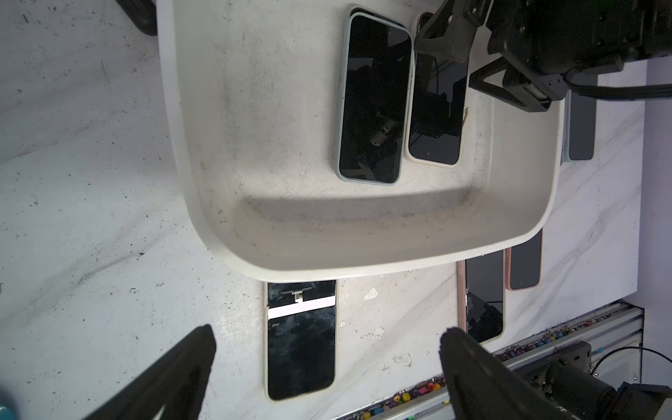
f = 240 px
the phone seen at [299, 303] left-right offset from the fingertips (inches; use signs: + is right)	-1.2
forward reach from the jaw tips to the phone seen at [299, 303] (inches)	4.3
